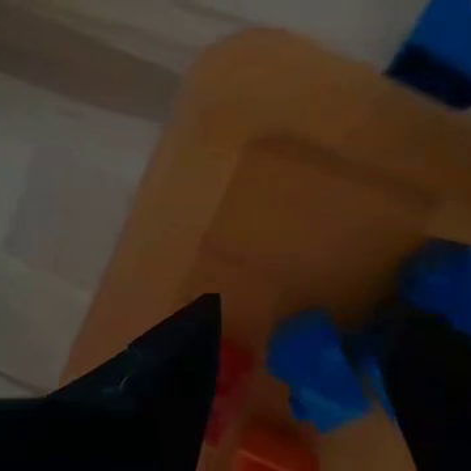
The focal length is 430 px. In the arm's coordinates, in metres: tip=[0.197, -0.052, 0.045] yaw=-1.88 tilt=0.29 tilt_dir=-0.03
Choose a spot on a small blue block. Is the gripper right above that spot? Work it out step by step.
Small blue block: at (317, 370)
Where the gripper would land: (300, 272)
Offset right in the picture ≈ 0.005 m
Offset up in the picture ≈ -0.026 m
Picture right, in the arm's axes = (cos(yaw), sin(yaw)) = (cos(-1.88), sin(-1.88)) = (-0.304, -0.953)
Picture up, in the arm's axes = (-sin(yaw), cos(yaw)) = (0.953, -0.304)
Move = offset right × picture right + offset up × picture up = 0.005 × (-0.304, -0.953) + (-0.026) × (0.953, -0.304) = (-0.026, 0.003) m
New position = tip + move = (0.197, -0.052) + (-0.026, 0.003) = (0.171, -0.049) m
Length of the move = √((-0.026)² + 0.003²) = 0.026 m
Lined up (within 0.02 m)? 0.026 ≥ 0.02, so no
